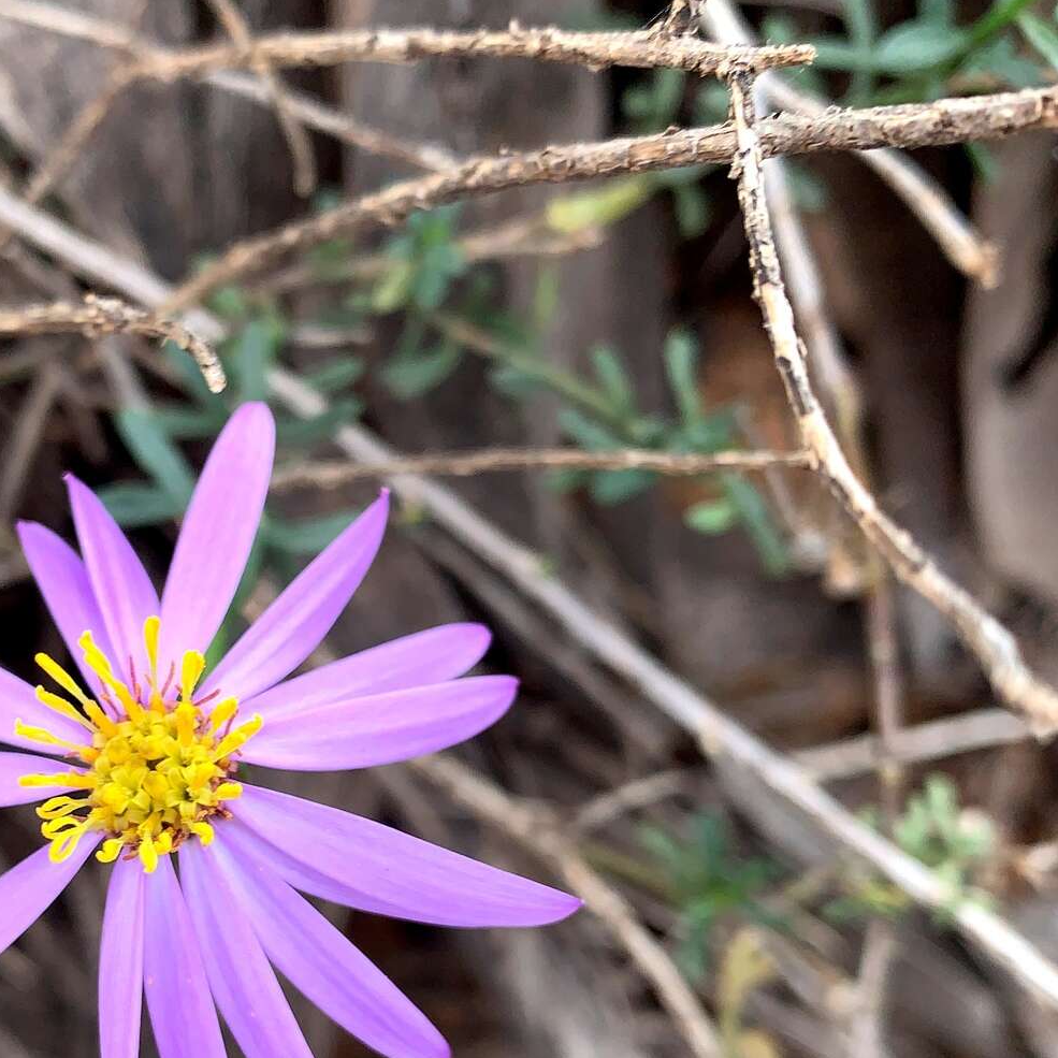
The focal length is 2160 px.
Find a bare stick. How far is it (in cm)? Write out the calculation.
Location: (838, 465)
Endpoints: (733, 83), (1037, 729)
Size in pixels = sqrt((1037 - 733)**2 + (729 - 83)**2) = 714 px
Physical size ~ 3.2 cm
Distance from the camera = focal length * physical size / size in pixels = 2160 * 3.2 / 714 = 9.7 cm
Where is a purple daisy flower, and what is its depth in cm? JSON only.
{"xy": [191, 788], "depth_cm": 10.5}
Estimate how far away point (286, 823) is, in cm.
10.4
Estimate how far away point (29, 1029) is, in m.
0.158
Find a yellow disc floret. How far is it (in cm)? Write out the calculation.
Location: (139, 757)
Endpoints: (112, 861), (158, 621)
Size in pixels = sqrt((158 - 112)**2 + (861 - 621)**2) = 244 px
Physical size ~ 1.2 cm
Distance from the camera = focal length * physical size / size in pixels = 2160 * 1.2 / 244 = 10.6 cm
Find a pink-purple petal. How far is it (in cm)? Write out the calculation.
Location: (393, 870)
Endpoints: (240, 817), (569, 914)
Size in pixels = sqrt((569 - 240)**2 + (914 - 817)**2) = 343 px
Physical size ~ 1.5 cm
Distance from the camera = focal length * physical size / size in pixels = 2160 * 1.5 / 343 = 9.4 cm
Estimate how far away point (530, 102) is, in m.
0.129
